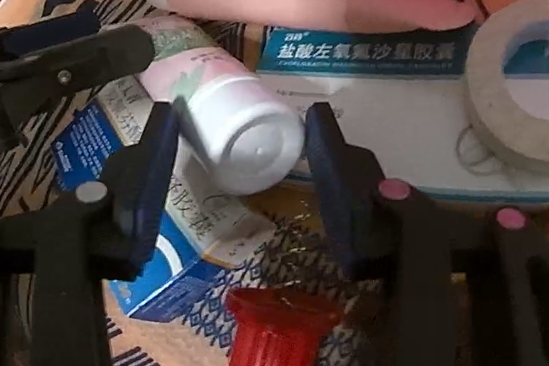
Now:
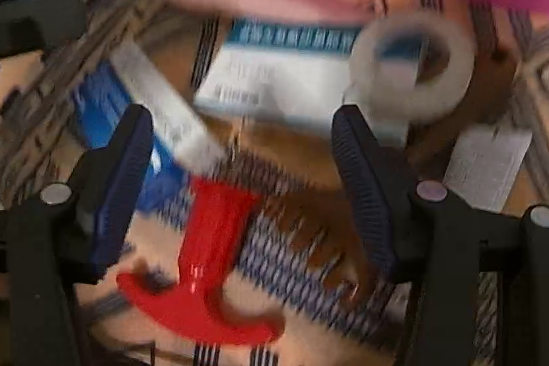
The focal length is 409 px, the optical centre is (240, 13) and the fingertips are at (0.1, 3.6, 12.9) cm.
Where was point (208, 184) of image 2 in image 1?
[256, 294]
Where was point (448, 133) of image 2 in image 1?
out of view
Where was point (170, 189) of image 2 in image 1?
[199, 291]
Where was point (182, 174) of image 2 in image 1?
[216, 271]
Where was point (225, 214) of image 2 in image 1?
[287, 344]
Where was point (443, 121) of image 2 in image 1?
out of view
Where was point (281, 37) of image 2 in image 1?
[343, 52]
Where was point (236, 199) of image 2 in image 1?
[301, 323]
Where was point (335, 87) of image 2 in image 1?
[439, 126]
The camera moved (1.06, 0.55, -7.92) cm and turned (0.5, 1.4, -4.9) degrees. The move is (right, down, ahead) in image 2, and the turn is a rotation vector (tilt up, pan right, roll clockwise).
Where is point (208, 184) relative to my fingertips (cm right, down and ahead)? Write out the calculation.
Match in image 1: (256, 294)
Lens distortion: too large to triangulate
Estimated depth ≈ 17.2 cm
Right of the camera ≈ -1.4 cm
Down from the camera ≈ 7.7 cm
Offset = (right, down, depth) - fingertips = (-1.4, 7.7, 17.2) - (0.1, 3.6, 12.9) = (-1.5, 4.1, 4.3) cm
Would the fingertips close on that exact spot? no
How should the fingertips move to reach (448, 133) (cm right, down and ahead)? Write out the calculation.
Match in image 1: out of view, so can't triangulate
Estimated depth ≈ 15.9 cm
Right of the camera ≈ 9.3 cm
Down from the camera ≈ 5.3 cm
Offset = (right, down, depth) - fingertips = (9.3, 5.3, 15.9) - (0.1, 3.6, 12.9) = (9.2, 1.7, 3.0) cm
Would the fingertips close on that exact spot? no
